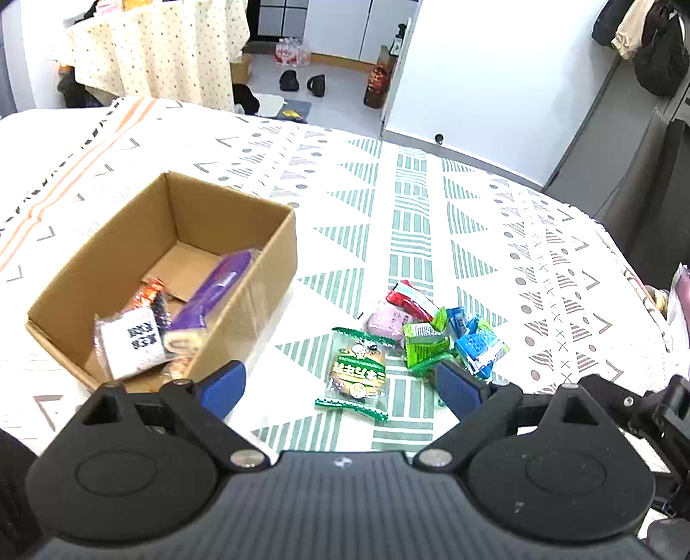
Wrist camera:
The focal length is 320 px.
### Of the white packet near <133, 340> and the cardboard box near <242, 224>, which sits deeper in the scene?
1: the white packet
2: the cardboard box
2

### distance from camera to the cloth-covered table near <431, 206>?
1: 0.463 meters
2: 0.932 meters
1

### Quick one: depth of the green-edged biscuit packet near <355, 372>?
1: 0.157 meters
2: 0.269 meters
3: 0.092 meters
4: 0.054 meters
2

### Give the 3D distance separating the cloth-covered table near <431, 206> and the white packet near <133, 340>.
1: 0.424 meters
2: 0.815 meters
1

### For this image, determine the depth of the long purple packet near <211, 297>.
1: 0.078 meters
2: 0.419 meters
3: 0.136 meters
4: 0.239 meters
4

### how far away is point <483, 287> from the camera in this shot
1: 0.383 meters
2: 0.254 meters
1

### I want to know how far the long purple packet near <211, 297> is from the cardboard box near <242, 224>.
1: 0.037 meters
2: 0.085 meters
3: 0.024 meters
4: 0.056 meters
2

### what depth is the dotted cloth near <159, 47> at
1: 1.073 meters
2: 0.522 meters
2

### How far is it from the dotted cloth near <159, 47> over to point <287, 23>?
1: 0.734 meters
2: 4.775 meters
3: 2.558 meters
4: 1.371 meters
3

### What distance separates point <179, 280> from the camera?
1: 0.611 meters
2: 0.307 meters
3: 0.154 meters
2

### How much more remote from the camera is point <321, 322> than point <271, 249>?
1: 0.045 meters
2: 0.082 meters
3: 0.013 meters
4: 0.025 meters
2

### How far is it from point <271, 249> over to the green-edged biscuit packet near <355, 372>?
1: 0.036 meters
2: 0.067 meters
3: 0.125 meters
3

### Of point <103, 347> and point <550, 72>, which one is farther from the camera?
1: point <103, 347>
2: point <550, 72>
2

